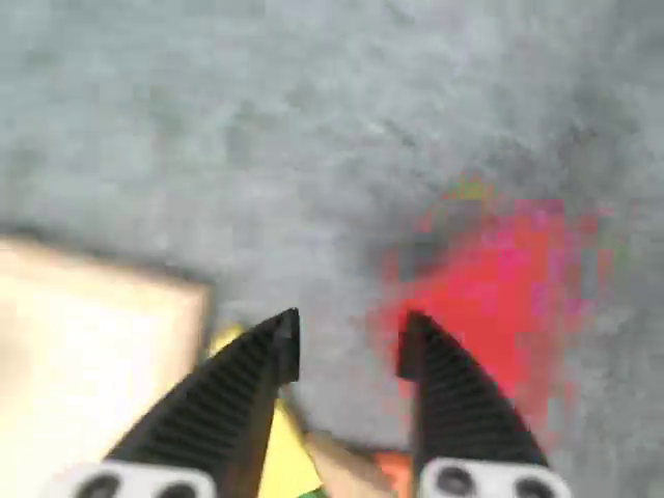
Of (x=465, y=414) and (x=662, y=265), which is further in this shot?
(x=662, y=265)

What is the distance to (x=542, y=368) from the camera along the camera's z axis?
0.17 metres

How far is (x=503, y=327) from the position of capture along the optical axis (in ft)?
0.54

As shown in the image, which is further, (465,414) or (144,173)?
(144,173)

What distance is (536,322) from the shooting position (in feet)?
0.53

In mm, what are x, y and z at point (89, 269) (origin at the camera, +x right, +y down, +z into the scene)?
(-75, 8, 150)

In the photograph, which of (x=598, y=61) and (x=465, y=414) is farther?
(x=598, y=61)

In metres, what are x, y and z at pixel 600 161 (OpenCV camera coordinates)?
(0.087, -0.026, 0.150)

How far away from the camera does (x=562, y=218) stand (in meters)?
0.15

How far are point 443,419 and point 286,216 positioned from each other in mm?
85

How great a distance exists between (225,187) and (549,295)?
0.11 metres

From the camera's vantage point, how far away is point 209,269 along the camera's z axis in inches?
6.27

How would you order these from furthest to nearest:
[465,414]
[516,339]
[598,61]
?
[516,339] > [598,61] > [465,414]

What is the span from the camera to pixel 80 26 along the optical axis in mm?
143

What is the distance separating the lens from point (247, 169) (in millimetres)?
152

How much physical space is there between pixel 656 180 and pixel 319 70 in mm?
113

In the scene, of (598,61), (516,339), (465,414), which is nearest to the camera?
(465,414)

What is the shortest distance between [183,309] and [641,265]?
5.99 inches

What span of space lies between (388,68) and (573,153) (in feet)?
0.21

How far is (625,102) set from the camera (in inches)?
5.75

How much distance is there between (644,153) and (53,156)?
0.617 feet

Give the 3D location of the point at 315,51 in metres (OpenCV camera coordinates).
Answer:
(-0.003, -0.058, 0.144)

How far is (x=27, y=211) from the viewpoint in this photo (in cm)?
15.5
